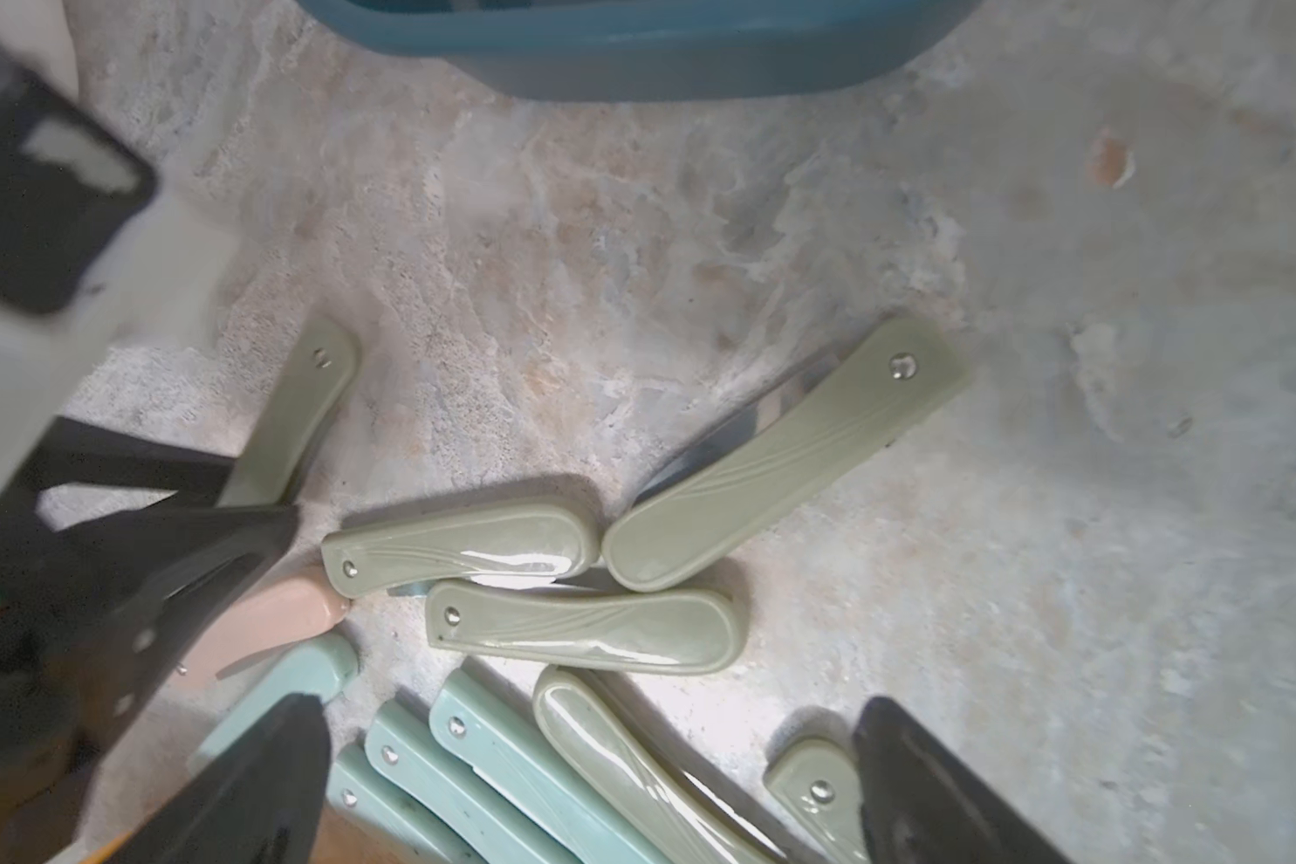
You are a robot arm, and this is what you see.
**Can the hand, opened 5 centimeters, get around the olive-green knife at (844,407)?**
yes

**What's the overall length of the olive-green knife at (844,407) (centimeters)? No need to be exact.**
About 10 centimeters, I think.

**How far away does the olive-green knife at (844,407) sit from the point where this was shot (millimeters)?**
144 millimeters from the camera.

